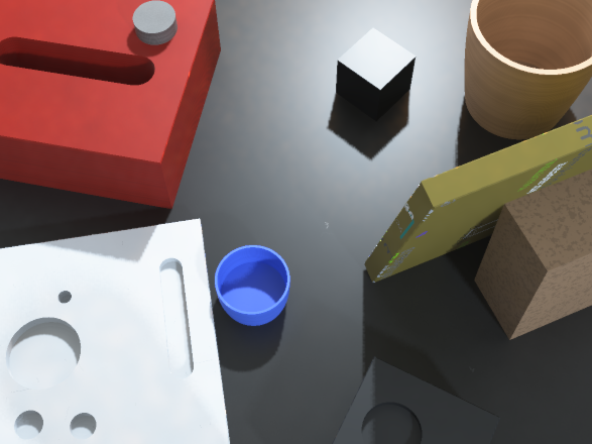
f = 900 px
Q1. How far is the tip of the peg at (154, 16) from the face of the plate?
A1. 10 mm

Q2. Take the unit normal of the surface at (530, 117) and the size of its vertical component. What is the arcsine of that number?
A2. 8°

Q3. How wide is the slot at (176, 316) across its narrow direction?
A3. 12 mm

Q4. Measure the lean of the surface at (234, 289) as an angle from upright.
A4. 90°

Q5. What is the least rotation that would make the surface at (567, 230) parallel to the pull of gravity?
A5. 90°

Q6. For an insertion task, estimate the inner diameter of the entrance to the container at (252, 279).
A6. 36 mm

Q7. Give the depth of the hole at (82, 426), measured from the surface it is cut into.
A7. 5 mm

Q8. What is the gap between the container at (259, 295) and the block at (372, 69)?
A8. 112 mm

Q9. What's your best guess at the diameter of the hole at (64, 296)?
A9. 7 mm

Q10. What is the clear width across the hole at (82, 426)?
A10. 13 mm

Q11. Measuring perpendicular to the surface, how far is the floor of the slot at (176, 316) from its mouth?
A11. 4 mm

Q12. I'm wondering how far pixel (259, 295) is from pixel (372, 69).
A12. 145 mm

